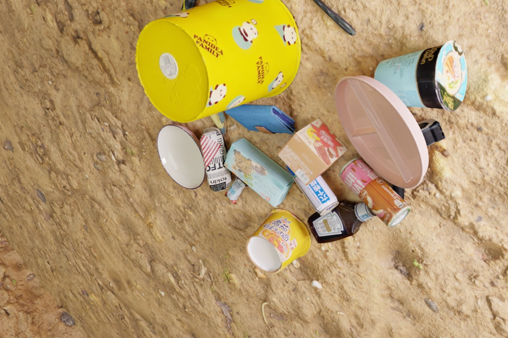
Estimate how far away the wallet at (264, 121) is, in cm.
95.0
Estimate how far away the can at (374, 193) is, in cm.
84.9
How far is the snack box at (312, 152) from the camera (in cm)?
89.6
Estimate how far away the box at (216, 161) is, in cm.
111.3
